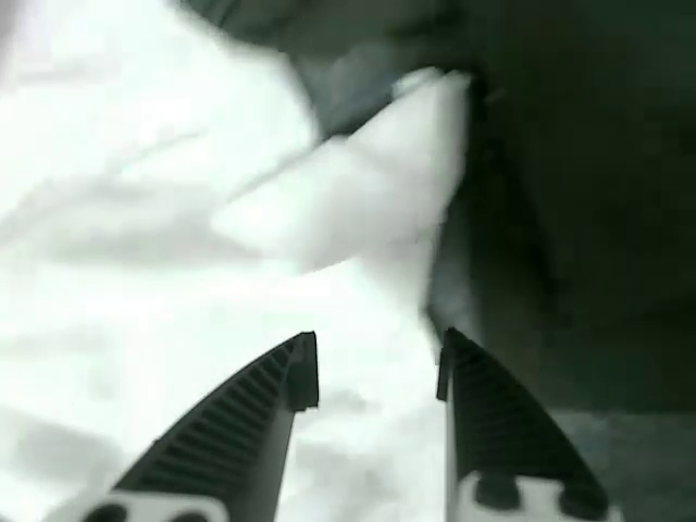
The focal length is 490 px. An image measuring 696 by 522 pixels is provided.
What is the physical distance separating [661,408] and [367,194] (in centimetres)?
11.8

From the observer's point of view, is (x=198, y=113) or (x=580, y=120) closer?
(x=580, y=120)

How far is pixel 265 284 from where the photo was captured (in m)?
0.177

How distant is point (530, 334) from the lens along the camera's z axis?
0.536ft

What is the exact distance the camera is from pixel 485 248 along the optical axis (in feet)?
0.534

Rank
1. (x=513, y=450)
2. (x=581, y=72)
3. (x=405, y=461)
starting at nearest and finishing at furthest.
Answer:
1. (x=513, y=450)
2. (x=581, y=72)
3. (x=405, y=461)

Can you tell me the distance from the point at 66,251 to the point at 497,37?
172 mm

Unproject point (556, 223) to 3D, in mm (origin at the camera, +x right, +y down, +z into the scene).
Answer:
(67, -12, 158)

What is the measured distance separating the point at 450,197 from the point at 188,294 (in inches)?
3.98

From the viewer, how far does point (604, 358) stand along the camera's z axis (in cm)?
16.0

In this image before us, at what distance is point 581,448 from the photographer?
0.165m

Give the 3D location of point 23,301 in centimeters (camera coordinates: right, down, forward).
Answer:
(-12.8, 1.6, 19.5)

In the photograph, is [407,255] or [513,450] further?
[407,255]

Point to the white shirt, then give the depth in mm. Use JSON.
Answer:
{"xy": [121, 250], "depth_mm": 185}

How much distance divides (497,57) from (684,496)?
156mm

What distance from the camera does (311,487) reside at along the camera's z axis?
7.18 inches

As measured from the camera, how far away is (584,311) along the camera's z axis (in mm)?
159

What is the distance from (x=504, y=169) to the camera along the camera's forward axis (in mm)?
159
